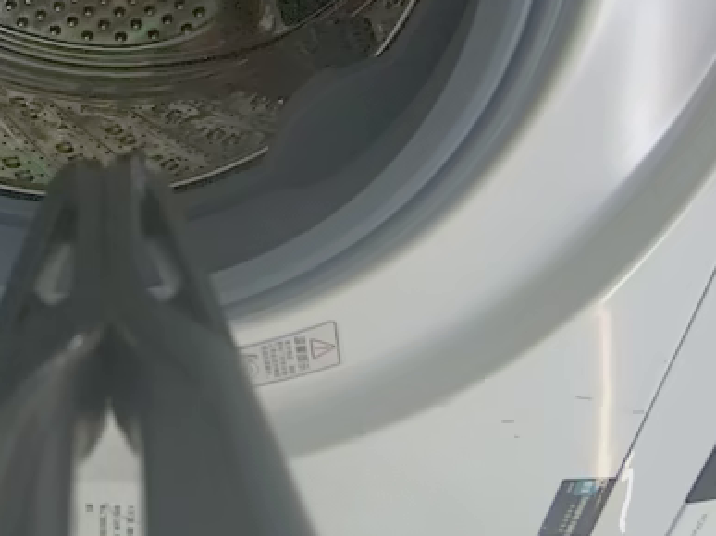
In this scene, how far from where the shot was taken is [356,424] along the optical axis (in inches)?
16.83

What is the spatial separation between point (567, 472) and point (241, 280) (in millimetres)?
182

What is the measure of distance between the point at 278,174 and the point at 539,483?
0.188 metres

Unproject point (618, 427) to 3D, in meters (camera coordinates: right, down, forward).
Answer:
(0.109, 0.067, 0.448)

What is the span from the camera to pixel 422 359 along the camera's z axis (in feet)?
1.376

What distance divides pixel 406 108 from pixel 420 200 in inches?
1.43

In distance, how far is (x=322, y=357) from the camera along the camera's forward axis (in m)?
0.419

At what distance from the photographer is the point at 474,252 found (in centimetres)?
39.0

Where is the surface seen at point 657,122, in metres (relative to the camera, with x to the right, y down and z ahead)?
(0.105, -0.053, 0.358)

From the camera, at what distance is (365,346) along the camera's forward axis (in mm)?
417

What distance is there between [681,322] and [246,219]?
17.7 centimetres

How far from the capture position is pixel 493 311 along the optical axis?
40.7 cm

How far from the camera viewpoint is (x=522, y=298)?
0.402 metres

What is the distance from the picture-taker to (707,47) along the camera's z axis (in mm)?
338

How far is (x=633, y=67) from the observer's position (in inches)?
13.57

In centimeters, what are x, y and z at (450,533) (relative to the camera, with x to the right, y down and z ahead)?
(4.0, 12.5, 48.0)

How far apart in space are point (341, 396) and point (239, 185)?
0.341 feet

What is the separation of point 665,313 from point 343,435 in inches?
5.54
